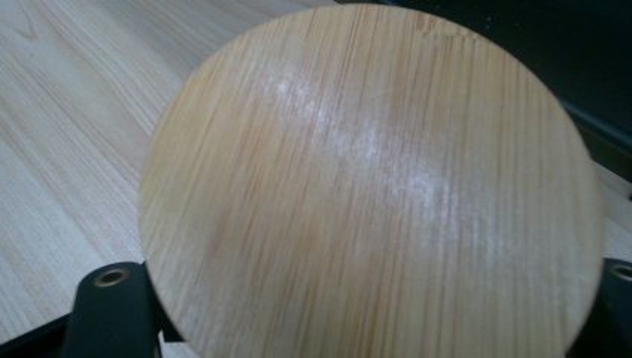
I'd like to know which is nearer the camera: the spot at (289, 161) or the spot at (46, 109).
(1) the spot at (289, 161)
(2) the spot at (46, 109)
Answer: (1) the spot at (289, 161)
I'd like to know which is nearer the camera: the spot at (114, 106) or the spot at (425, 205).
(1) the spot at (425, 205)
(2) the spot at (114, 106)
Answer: (1) the spot at (425, 205)
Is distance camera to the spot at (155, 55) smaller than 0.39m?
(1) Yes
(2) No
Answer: (1) Yes
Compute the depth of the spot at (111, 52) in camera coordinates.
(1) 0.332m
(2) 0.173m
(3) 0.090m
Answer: (2) 0.173m
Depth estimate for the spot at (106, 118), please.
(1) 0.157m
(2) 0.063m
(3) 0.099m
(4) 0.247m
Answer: (1) 0.157m
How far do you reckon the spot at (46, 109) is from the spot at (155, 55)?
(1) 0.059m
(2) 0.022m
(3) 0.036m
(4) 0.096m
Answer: (1) 0.059m
